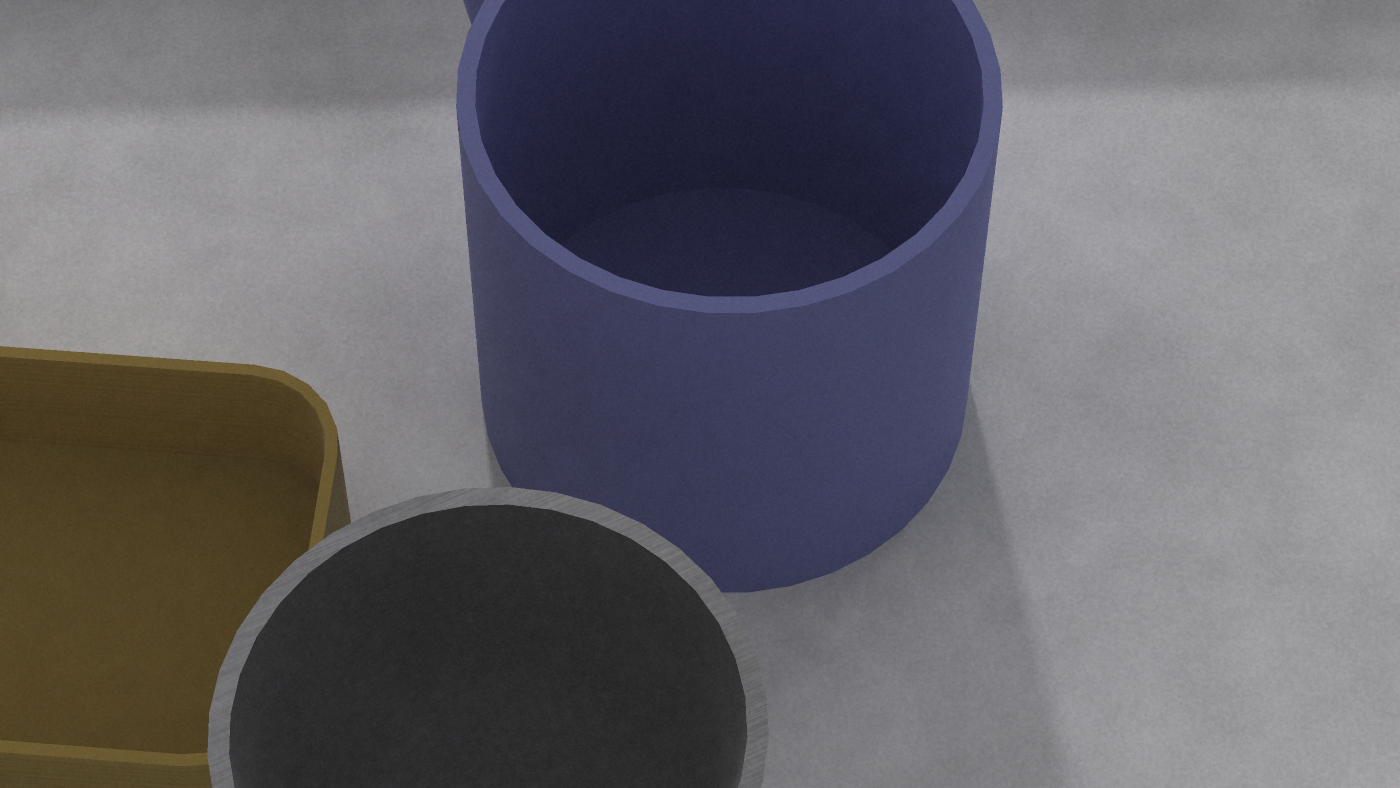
> If I'm looking through this camera, how far away is the point at (937, 159)?
Around 608 mm.
> Camera distance of the point at (928, 101)?
That's 601 mm.
> Camera-to-point at (383, 119) range?
Somewhere near 666 mm.
> How far off is the point at (709, 539) from whoever took this picture?
Depth: 596 mm.
> What is the distance between the camera and the point at (815, 223)?
About 648 mm from the camera.
> Please tell me the depth of the point at (1076, 407) as seen from the camera.
The depth is 632 mm.
